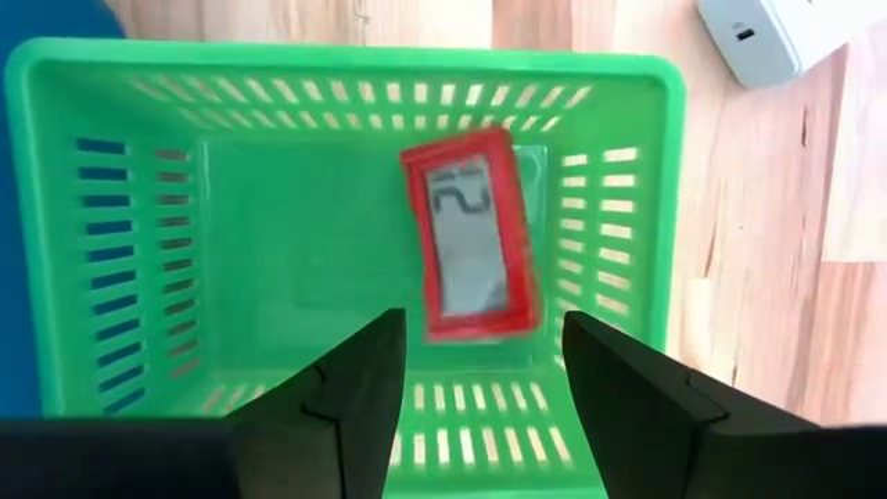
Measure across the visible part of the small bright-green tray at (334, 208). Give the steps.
True span ≈ 15.4 cm
Edges: (28, 262), (670, 280)
Span in the image = sqrt((670 - 28)^2 + (280 - 262)^2) = 642 px
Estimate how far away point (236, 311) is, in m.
0.163
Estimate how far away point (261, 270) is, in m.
0.162
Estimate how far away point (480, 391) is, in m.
0.157
